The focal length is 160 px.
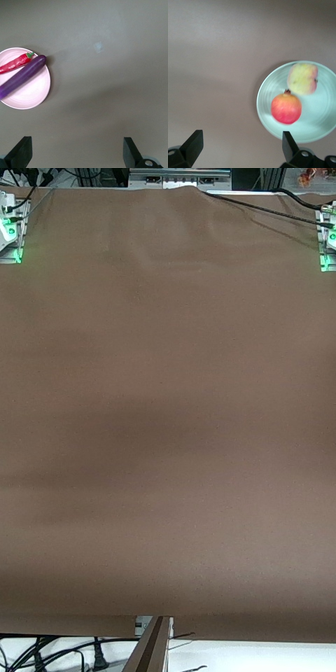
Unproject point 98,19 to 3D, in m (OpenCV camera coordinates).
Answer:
(0.043, -0.195, 0.461)

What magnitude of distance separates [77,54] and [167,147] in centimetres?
44.4

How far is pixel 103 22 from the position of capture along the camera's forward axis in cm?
46.1

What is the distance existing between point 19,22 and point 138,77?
413 millimetres

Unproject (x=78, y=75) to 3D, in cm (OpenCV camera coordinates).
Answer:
(-1.6, -2.9, 50.2)

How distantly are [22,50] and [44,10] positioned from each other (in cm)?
13.9

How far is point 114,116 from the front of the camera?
1.710 ft

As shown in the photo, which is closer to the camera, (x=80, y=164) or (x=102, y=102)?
(x=102, y=102)

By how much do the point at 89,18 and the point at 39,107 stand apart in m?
0.33

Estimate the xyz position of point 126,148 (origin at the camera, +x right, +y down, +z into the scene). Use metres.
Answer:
(0.037, 0.056, 0.132)

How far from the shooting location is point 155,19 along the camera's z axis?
17.59 inches

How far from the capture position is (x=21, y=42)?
1.624 feet

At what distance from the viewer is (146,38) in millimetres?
460

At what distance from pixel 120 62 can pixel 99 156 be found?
34.2cm

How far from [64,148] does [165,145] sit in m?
0.35

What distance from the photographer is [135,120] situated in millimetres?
518

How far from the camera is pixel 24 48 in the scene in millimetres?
498

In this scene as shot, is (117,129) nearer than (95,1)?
No

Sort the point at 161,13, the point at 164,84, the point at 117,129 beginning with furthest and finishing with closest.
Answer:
the point at 117,129 > the point at 164,84 > the point at 161,13

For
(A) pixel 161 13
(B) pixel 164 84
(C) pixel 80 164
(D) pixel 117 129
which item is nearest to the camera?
(A) pixel 161 13

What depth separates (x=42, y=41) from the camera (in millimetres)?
488

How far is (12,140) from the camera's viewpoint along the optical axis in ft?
1.88

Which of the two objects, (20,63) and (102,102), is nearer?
(20,63)
